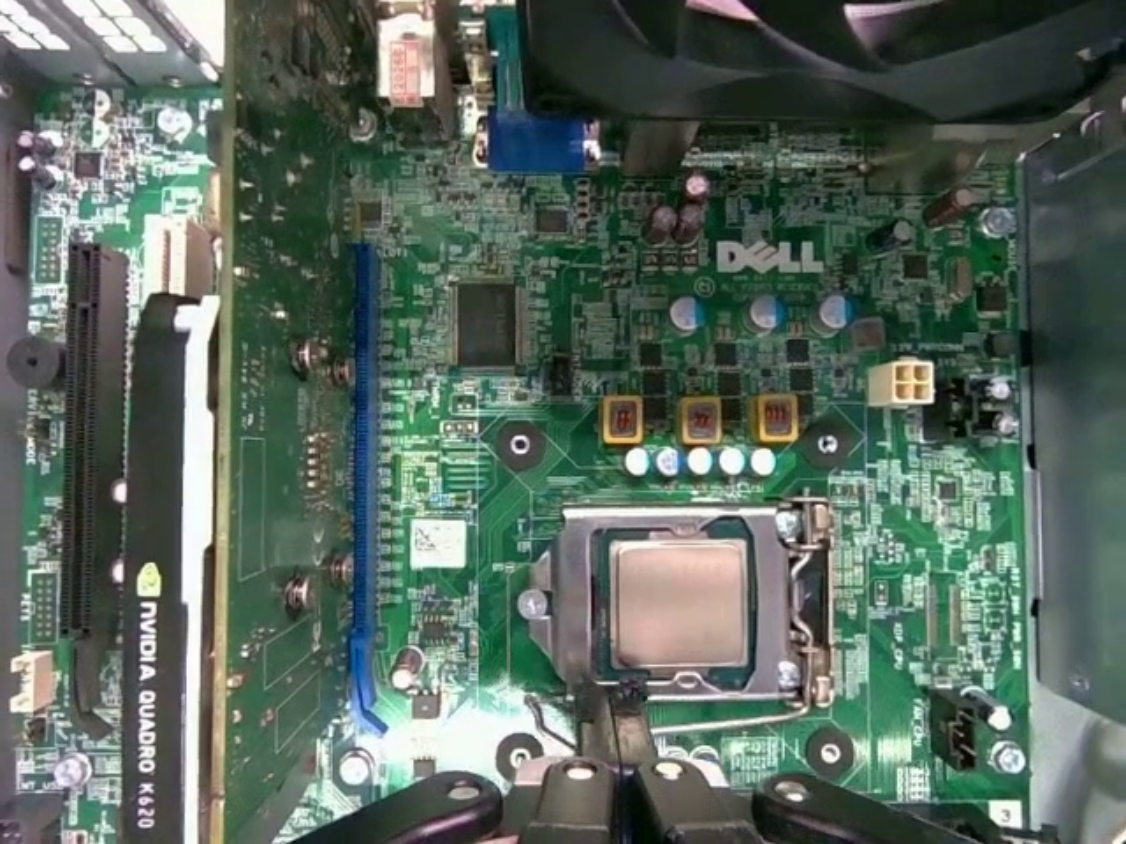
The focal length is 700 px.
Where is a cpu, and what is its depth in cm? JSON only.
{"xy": [681, 600], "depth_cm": 16.2}
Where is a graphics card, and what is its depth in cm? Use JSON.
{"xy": [168, 582], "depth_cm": 9.6}
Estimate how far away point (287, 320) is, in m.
0.116
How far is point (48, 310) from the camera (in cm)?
16.5
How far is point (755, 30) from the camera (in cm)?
10.9
